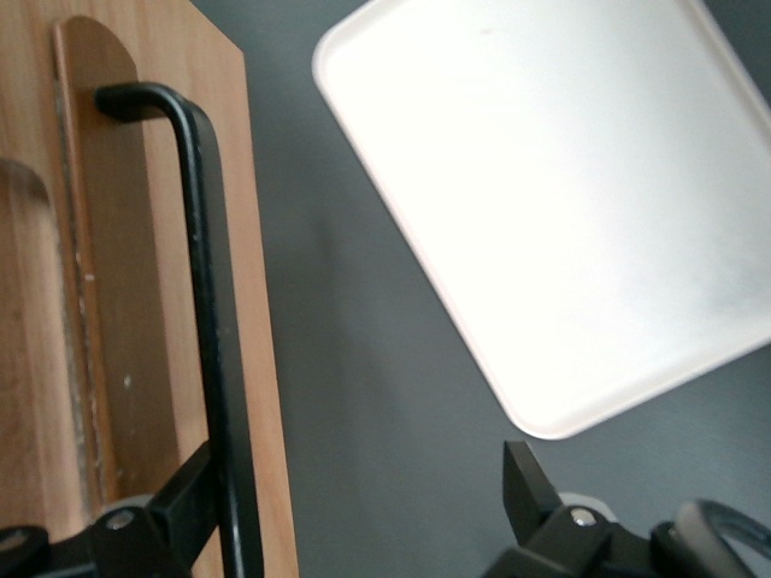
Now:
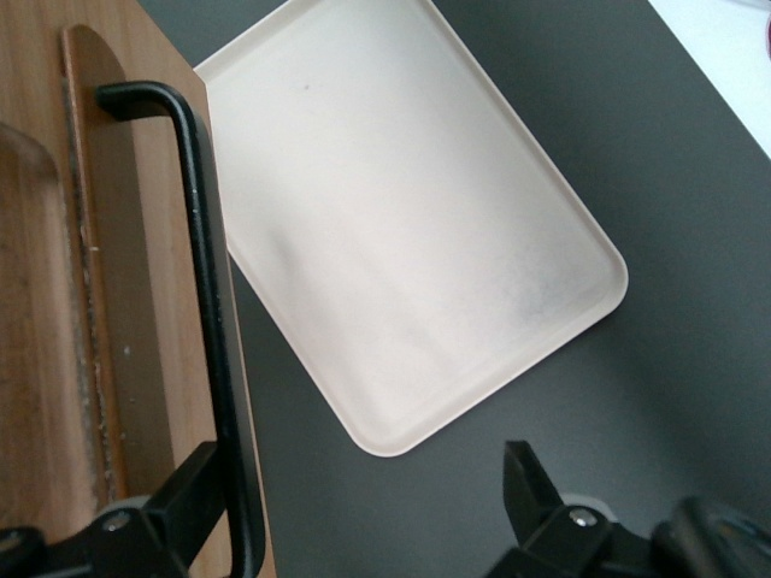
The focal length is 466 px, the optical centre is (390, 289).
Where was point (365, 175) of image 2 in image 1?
[546, 137]
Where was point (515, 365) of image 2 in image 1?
[696, 358]
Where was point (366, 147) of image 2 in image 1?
[550, 106]
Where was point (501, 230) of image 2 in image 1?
[700, 208]
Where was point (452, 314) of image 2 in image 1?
[630, 298]
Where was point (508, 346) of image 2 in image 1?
[692, 337]
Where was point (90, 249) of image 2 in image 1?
moved
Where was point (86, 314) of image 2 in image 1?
moved
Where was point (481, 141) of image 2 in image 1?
[687, 103]
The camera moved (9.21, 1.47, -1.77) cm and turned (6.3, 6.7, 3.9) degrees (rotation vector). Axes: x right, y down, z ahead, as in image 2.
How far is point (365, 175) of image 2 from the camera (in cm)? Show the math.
Match in image 1: (546, 137)
Lens distortion: small
Without the rotation = (546, 137) rotated by (-6.3, -6.7, -3.9) degrees = (476, 188)
Disparity in x = 476 - 365 = 111 px
Pixels from centre = 476 - 390 = 86 px
Depth = (focal length × move right - pixels from centre × move ahead) / disparity = (466 × 9.21 - 86 × (-1.77)) / 111 = (4291.86 - (-152.22)) / 111 = 4444.08 / 111 = 40.0 cm
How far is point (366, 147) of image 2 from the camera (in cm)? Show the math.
Match in image 1: (550, 106)
Lens distortion: small
Without the rotation = (550, 106) rotated by (-6.3, -6.7, -3.9) degrees = (476, 160)
Disparity in x = 476 - 366 = 110 px
Pixels from centre = 476 - 390 = 86 px
Depth = (focal length × move right - pixels from centre × move ahead) / disparity = (466 × 9.21 - 86 × (-1.77)) / 110 = (4291.86 - (-152.22)) / 110 = 4444.08 / 110 = 40.4 cm
